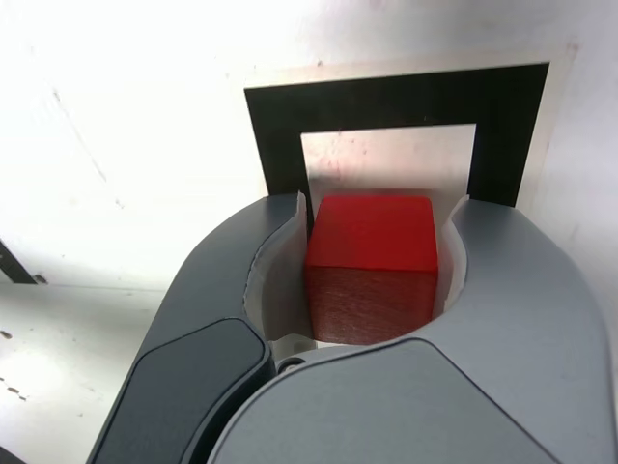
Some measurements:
Guess how far the spot at pixel (93, 73) is from the lens. Measure in mm.
=> 141 millimetres
Estimate the camera's range to the spot at pixel (291, 429). Measure in mm.
=> 54 millimetres
Check whether the spot at pixel (246, 222) lies at a greater depth than the spot at pixel (22, 159). Write 1 for yes and 0 for no.
=> 0
What's farther from the viewpoint: the spot at pixel (407, 167) or the red cube seen at (372, 266)?
=> the spot at pixel (407, 167)
What distance is the spot at pixel (43, 16) from the camera at in mm?
=> 131 millimetres
Say the depth of the spot at pixel (397, 86). Measure in mm.
=> 124 millimetres
